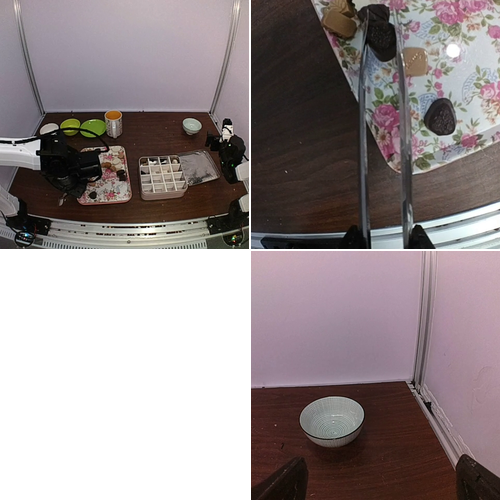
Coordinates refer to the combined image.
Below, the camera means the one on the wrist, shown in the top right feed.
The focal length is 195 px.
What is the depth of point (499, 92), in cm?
16.1
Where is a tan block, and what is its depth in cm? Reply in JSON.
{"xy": [338, 19], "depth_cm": 15.5}
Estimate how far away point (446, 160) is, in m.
0.171
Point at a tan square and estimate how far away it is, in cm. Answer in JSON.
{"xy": [415, 60], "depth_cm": 16.3}
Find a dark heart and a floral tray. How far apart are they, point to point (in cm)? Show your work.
Dark heart: at (440, 116), depth ≈ 16.3 cm
Floral tray: at (494, 63), depth ≈ 15.6 cm
Gap in the image plane ≈ 7.6 cm
Depth gap = 16.3 − 15.6 = 0.7 cm
Distance = √(gap in the image plane² + depth gap²) = √(7.6² + 0.7²) = 7.6 cm
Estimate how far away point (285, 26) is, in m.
0.196
